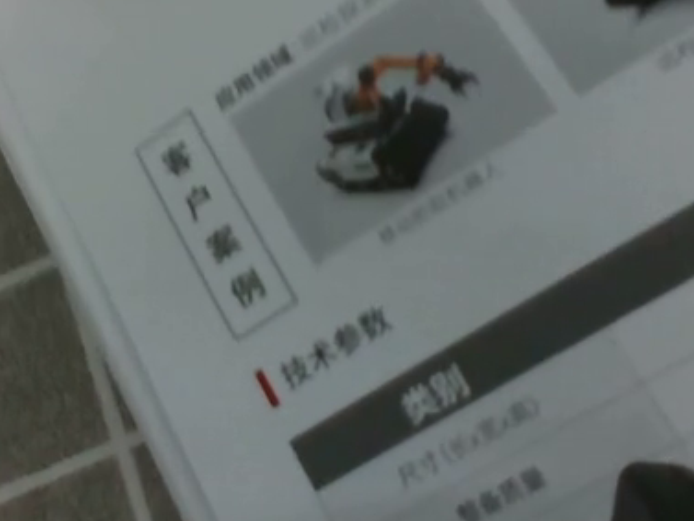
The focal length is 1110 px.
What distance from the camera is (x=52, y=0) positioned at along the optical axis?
0.189m

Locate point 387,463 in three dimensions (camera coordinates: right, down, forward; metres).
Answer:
(0.005, 0.027, 0.151)

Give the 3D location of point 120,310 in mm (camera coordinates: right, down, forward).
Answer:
(-35, 8, 168)

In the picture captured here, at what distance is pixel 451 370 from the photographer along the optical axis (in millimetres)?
152

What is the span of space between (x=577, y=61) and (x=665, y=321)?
0.127 ft

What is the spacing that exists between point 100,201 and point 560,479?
82 mm

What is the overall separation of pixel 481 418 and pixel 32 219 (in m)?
0.135

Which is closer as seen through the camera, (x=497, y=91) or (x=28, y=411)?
(x=497, y=91)

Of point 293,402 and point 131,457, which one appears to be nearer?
point 293,402

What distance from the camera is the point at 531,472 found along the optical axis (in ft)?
0.479

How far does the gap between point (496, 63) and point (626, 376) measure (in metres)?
0.048

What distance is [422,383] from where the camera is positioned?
153 millimetres

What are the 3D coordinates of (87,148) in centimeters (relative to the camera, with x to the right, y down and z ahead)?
(-4.2, -1.8, 17.8)

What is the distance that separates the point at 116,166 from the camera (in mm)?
176

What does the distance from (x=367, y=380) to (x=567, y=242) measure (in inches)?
1.30

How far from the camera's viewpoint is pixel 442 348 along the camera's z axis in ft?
0.502

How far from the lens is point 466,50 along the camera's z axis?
6.45 inches

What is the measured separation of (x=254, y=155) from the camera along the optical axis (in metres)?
0.169

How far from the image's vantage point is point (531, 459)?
0.481 feet

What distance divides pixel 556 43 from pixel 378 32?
2.6 cm

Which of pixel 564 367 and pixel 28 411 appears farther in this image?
pixel 28 411
